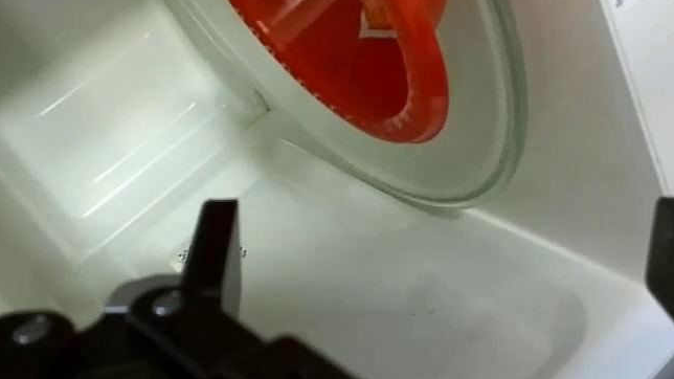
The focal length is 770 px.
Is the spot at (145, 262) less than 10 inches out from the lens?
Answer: No
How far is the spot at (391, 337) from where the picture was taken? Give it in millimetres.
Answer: 447 millimetres
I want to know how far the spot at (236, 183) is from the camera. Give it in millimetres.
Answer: 631 millimetres
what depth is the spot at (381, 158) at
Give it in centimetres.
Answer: 47.4 centimetres
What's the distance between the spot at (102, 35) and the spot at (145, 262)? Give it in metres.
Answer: 0.188 metres
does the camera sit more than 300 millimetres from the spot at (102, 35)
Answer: Yes
